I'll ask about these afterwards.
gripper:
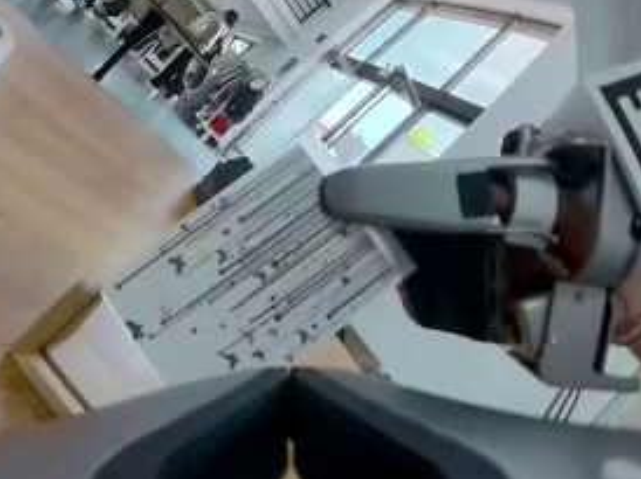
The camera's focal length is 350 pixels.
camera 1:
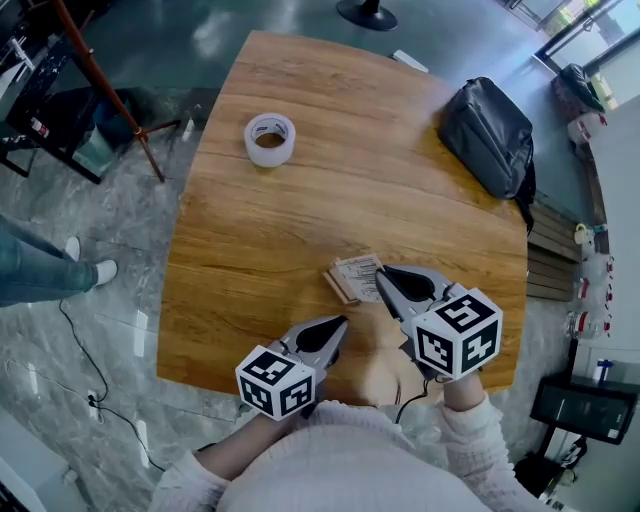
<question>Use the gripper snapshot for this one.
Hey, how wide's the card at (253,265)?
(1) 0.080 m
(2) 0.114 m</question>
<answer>2</answer>
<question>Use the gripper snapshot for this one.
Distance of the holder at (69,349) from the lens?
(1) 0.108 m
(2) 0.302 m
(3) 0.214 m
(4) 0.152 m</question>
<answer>4</answer>
